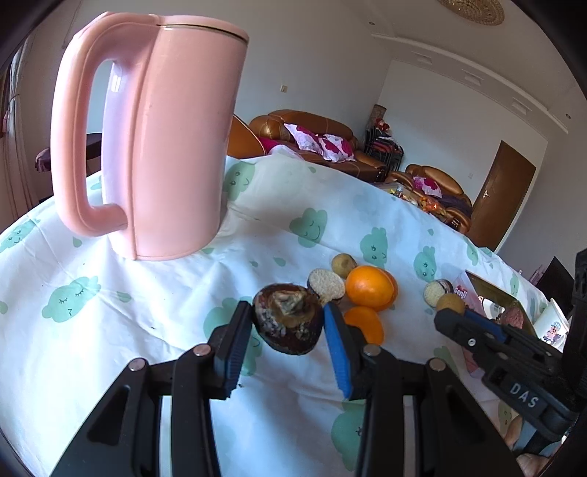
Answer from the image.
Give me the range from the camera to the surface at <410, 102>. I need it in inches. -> The surface at <410, 102> sits 124.7 inches from the camera.
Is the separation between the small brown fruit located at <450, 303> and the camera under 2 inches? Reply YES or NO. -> NO
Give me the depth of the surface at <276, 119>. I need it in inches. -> The surface at <276, 119> sits 86.5 inches from the camera.
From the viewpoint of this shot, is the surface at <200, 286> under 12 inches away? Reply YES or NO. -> YES
